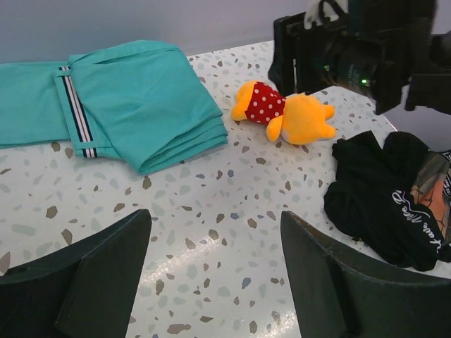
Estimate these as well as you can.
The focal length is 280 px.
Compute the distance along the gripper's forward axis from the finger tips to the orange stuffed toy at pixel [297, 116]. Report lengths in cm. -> Measured along the approach axis, the fingertips are short of the orange stuffed toy at pixel [297, 116] by 33.7 cm.
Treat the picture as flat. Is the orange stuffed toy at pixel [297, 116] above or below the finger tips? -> In the picture, the orange stuffed toy at pixel [297, 116] is above the finger tips.
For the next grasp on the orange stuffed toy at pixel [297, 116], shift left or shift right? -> With respect to the fingers, the orange stuffed toy at pixel [297, 116] is located on the right.
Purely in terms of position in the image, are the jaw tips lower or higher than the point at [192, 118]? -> The jaw tips are lower in the image.
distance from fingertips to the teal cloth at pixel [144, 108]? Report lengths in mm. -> Measured at the fingertips, my distance to the teal cloth at pixel [144, 108] is 359 mm.
